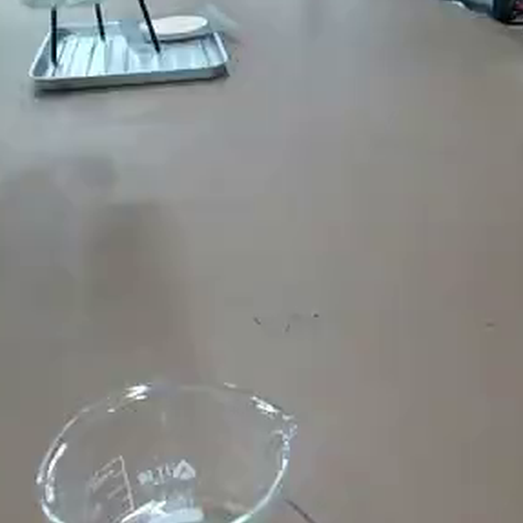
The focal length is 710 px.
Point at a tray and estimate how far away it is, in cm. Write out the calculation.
Position in the image: (123, 59)
Edges: (34, 59), (223, 47)
Span in pixels = sqrt((223 - 34)^2 + (59 - 47)^2) = 189 px
Real span ≈ 20.4 cm
Distance = focal length * real span / span in pixels = 710 * 20.4 / 189 = 76.6 cm
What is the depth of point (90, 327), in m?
0.342
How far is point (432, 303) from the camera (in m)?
0.350
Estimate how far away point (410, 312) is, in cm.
34.4
